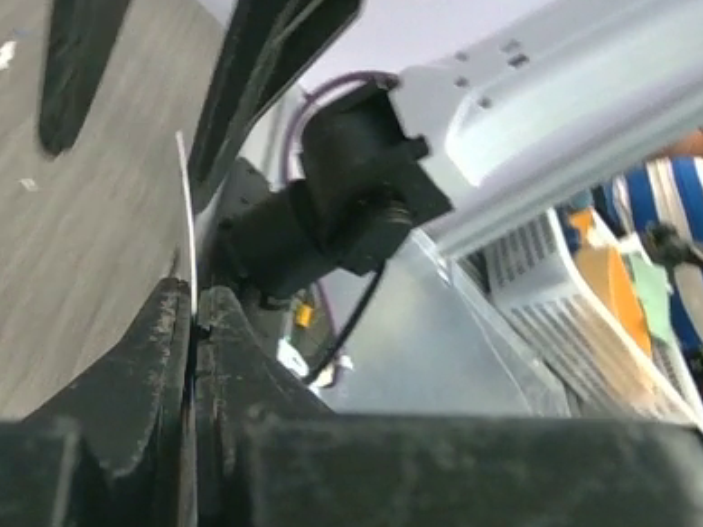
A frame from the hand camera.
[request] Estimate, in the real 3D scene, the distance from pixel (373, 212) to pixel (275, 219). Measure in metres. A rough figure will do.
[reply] 0.07
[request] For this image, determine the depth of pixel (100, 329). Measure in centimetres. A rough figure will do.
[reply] 38
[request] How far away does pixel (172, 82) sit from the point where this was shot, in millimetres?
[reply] 564
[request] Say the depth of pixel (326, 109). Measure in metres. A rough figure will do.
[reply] 0.46
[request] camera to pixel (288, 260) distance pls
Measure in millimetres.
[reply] 478
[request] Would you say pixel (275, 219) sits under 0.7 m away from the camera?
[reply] yes
